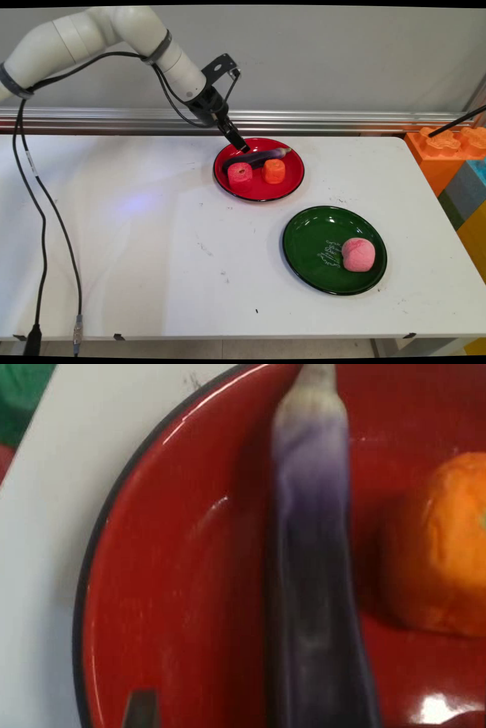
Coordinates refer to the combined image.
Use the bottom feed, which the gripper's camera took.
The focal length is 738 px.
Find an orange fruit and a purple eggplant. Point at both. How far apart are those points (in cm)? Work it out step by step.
Orange fruit: at (476, 544), depth ~ 25.0 cm
Purple eggplant: at (319, 652), depth ~ 25.1 cm
Difference across the image ~ 6.4 cm
Depth difference = 25.1 - 25.0 = 0.1 cm
Straight-line distance = sqrt(difference across the image**2 + depth difference**2) = sqrt(6.4**2 + 0.1**2) = 6.4 cm
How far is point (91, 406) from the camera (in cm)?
31.7
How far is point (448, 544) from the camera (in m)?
0.250
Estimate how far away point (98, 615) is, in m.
0.258
